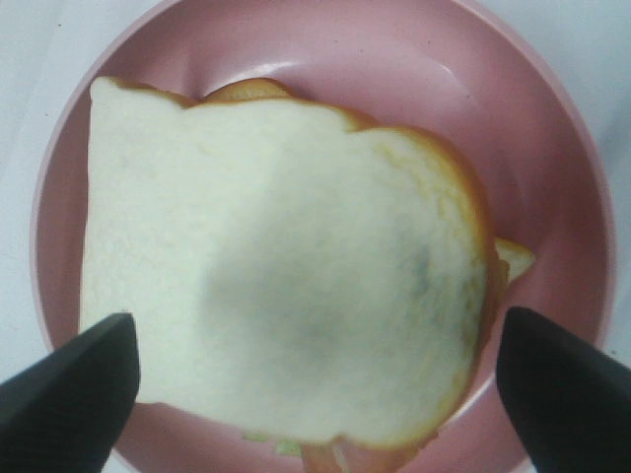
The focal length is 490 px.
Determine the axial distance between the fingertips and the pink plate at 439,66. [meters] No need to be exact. Around 0.08 meters.
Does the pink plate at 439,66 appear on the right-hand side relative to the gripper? Yes.
